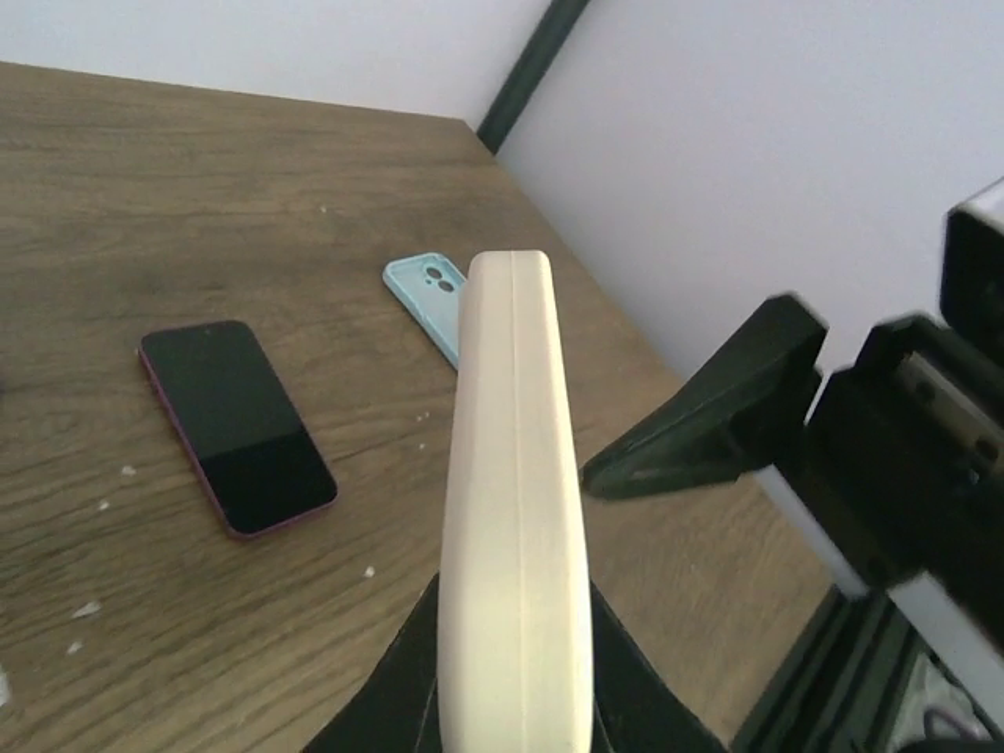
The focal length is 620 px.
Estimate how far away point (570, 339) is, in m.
0.63
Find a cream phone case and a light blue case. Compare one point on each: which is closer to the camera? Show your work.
Cream phone case: pixel (513, 647), depth ≈ 6.0 cm
Light blue case: pixel (424, 281), depth ≈ 55.9 cm
Depths: 6.0 < 55.9
Closer: cream phone case
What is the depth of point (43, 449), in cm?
31.6
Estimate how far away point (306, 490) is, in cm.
37.2
